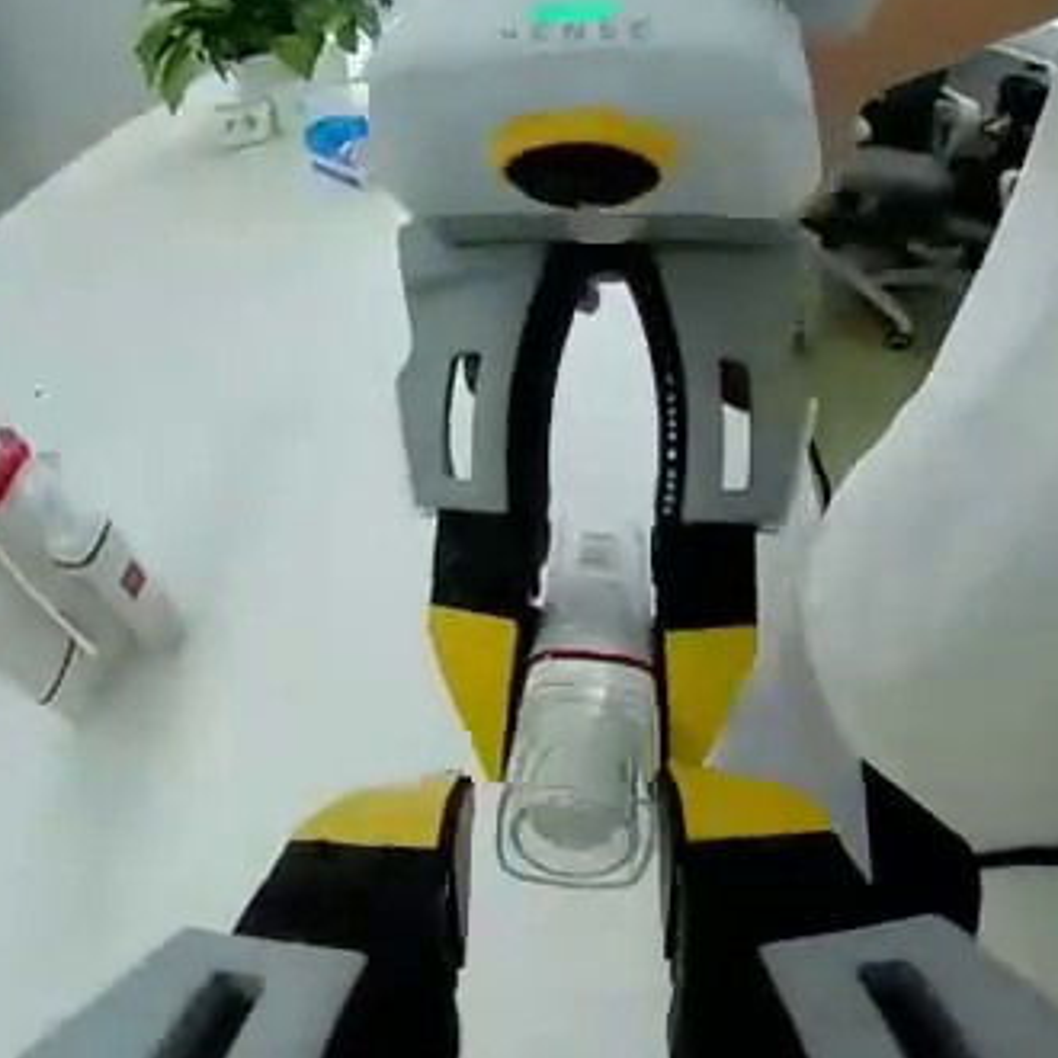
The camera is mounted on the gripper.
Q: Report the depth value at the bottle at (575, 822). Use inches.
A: 4.1in
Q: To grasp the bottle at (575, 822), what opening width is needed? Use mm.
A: 27mm
